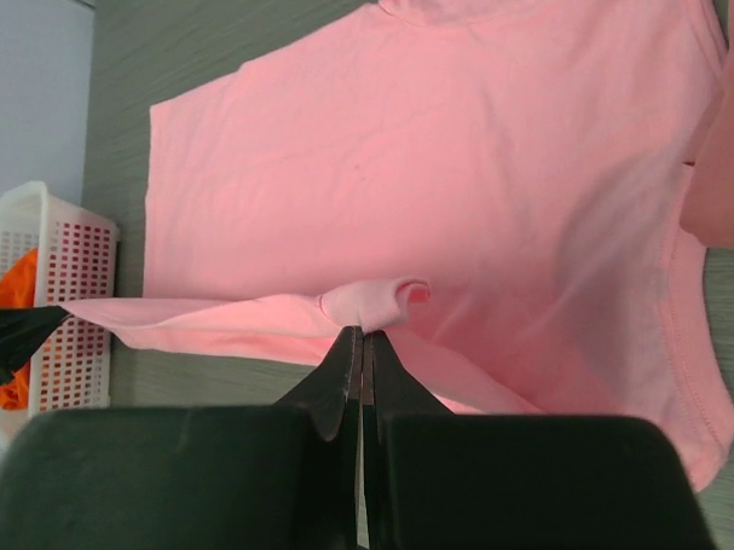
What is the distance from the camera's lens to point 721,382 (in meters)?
0.231

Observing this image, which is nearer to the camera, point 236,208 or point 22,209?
point 236,208

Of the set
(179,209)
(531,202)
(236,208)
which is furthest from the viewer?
(179,209)

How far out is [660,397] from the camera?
0.811 feet

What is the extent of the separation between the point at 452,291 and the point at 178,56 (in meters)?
0.497

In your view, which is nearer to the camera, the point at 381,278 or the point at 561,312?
the point at 561,312

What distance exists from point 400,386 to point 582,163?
0.793ft

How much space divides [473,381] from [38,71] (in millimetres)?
878

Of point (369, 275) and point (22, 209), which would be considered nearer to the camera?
point (369, 275)

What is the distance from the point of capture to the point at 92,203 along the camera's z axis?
74.8 centimetres

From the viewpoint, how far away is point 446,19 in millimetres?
348

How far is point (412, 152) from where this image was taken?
0.360 metres

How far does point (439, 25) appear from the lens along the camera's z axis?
0.352 metres

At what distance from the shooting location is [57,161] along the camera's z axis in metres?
0.806

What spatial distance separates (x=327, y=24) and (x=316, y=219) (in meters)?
0.179

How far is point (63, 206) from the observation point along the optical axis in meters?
0.599

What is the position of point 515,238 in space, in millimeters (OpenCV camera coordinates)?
(96, -23, 305)

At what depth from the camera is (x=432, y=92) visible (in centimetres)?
35.2

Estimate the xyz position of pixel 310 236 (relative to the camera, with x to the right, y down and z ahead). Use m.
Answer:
(-0.051, -0.035, 0.426)

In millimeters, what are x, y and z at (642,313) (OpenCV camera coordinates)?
(151, 21, 256)

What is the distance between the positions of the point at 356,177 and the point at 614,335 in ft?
0.755

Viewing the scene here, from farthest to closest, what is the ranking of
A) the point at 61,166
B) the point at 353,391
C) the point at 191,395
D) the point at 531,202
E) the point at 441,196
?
1. the point at 61,166
2. the point at 191,395
3. the point at 441,196
4. the point at 531,202
5. the point at 353,391

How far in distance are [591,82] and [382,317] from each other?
22.7cm
